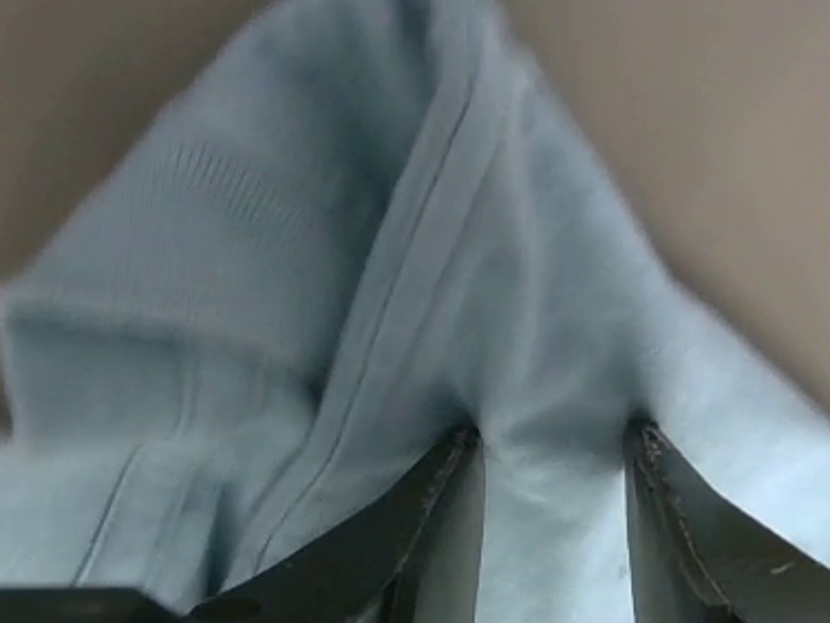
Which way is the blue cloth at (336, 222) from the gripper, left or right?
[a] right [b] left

b

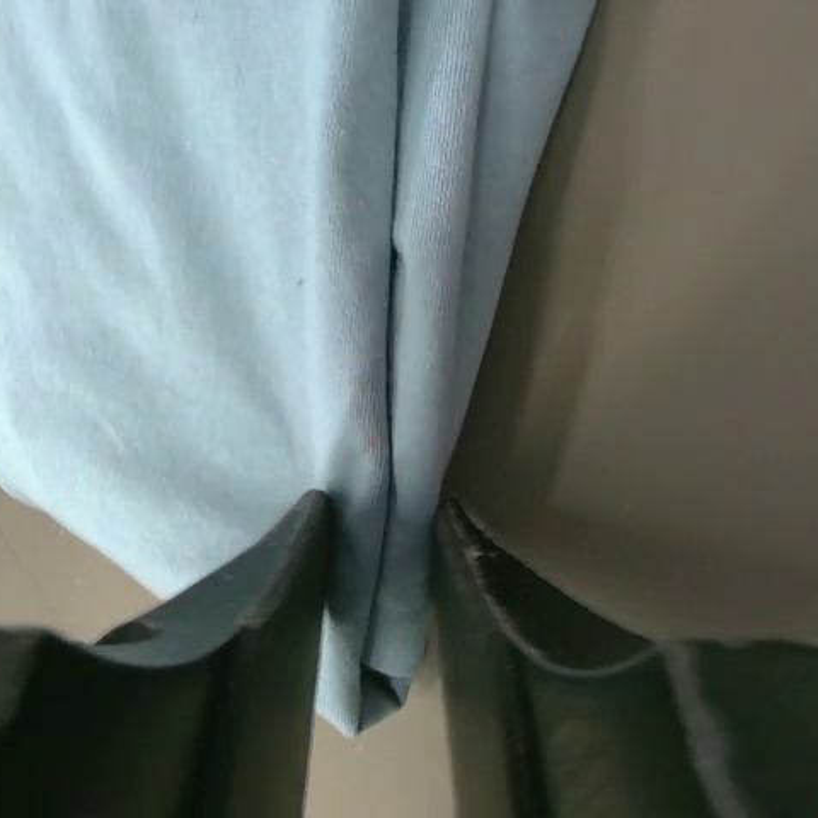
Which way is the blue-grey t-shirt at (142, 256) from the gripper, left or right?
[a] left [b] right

a

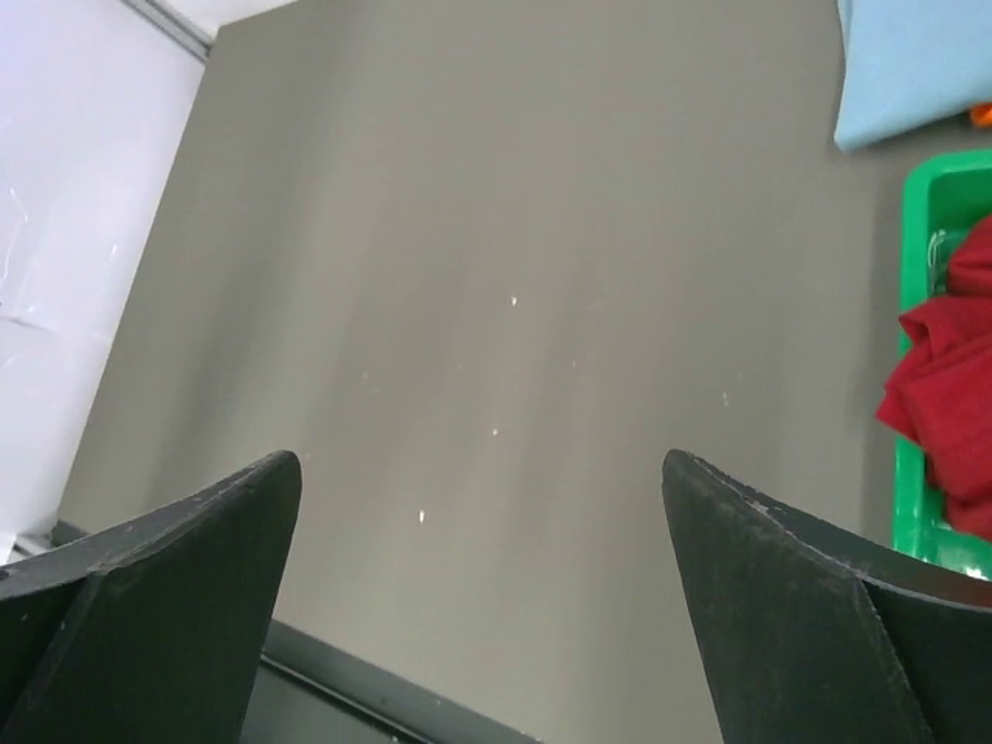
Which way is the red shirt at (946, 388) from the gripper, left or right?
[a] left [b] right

b

